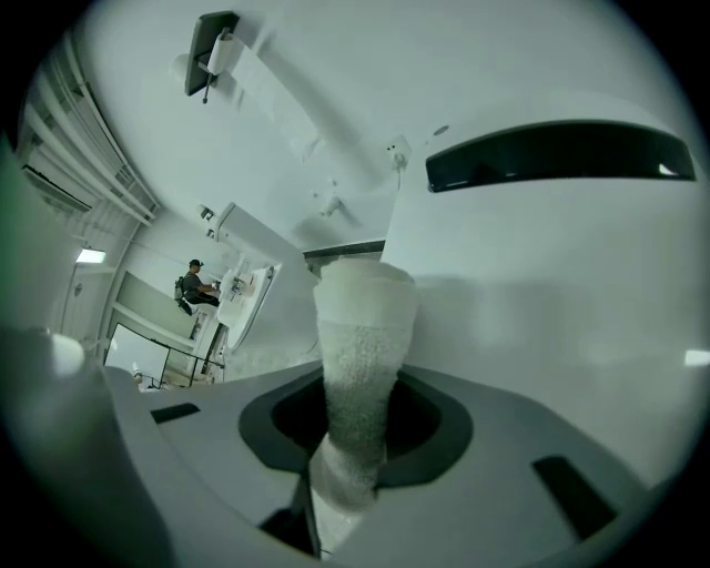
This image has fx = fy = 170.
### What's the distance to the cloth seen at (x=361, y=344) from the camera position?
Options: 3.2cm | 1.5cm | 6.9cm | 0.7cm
6.9cm

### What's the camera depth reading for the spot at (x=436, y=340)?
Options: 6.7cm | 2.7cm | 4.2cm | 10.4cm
10.4cm

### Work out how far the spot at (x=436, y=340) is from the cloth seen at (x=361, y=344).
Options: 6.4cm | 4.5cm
6.4cm

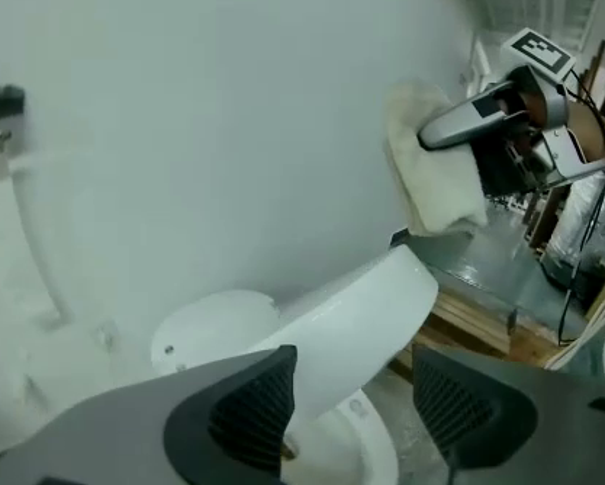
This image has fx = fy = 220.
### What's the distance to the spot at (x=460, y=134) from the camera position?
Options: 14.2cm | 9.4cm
14.2cm

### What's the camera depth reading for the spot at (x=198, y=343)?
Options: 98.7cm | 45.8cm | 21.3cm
45.8cm

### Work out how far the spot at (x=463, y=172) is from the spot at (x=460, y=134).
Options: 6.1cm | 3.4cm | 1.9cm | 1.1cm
3.4cm

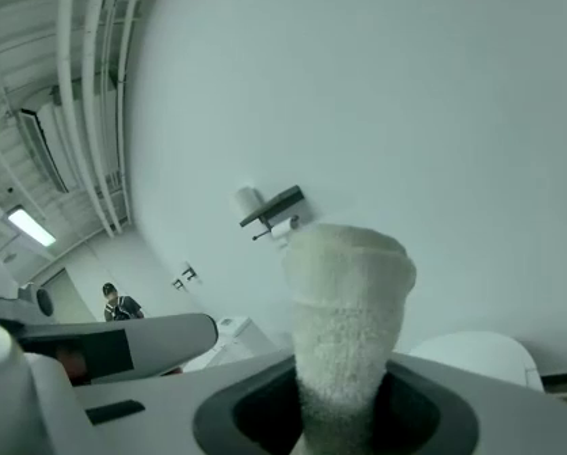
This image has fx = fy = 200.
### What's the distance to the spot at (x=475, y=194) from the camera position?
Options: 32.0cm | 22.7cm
32.0cm

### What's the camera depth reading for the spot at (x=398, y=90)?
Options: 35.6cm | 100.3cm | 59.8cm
35.6cm

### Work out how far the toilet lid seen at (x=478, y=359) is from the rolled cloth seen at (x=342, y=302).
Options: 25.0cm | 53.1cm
53.1cm

